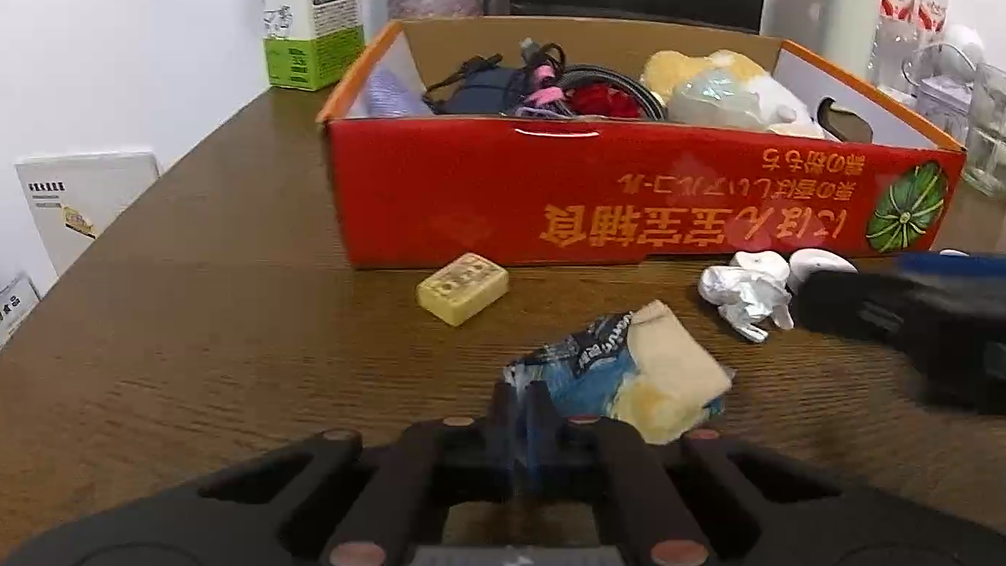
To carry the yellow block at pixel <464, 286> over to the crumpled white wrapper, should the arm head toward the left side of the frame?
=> No.
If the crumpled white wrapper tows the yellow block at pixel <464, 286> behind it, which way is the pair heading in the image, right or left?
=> Right.
